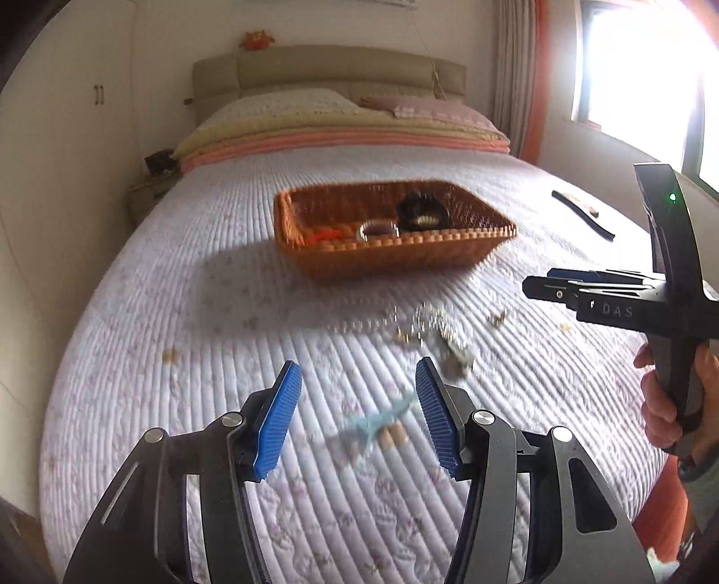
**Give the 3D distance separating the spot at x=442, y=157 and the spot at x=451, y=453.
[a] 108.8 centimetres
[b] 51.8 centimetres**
a

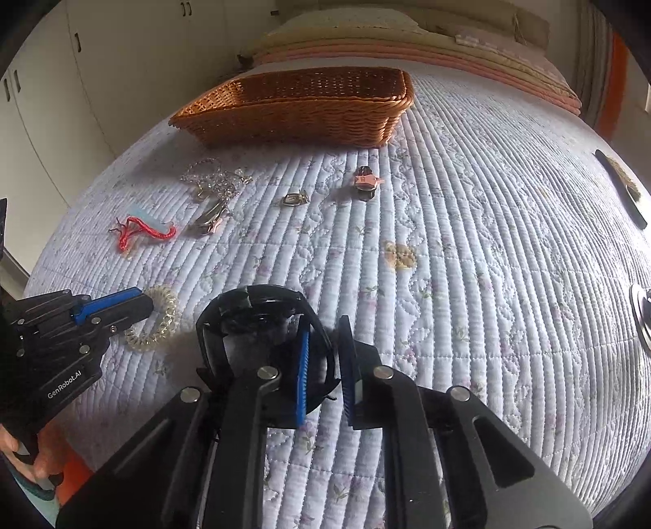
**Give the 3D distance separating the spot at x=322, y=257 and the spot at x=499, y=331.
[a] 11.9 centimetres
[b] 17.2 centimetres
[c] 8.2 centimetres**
a

